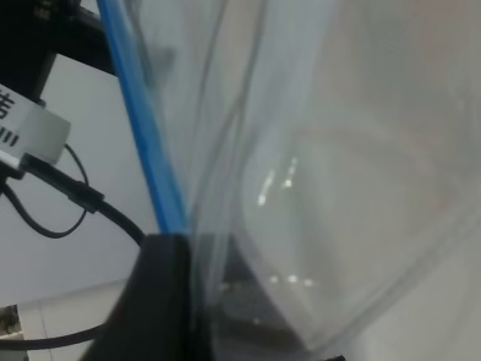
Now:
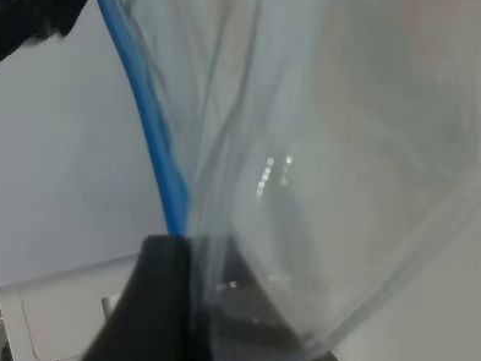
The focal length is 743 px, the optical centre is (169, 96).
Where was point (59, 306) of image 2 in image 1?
[78, 320]
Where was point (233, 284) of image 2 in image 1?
on the gripper
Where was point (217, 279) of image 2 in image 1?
on the gripper
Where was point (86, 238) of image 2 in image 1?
[106, 253]
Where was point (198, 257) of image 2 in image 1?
on the gripper
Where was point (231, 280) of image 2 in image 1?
on the gripper
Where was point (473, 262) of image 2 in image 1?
out of view
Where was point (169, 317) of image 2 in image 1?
on the gripper
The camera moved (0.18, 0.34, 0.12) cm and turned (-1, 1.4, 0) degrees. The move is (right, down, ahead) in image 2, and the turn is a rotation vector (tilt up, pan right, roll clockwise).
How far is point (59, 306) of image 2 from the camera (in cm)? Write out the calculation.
Match in image 1: (78, 320)
Lens distortion: small
Without the rotation = (78, 320) rotated by (1, -1.4, 0) degrees = (60, 307)
Disparity in x = 60 - 59 = 1 px, too small to triangulate
Estimated depth ≈ 136.0 cm
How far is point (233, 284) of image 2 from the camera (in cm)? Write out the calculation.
Match in image 1: it moves with the camera, so can't triangulate
Estimated depth ≈ 9.8 cm
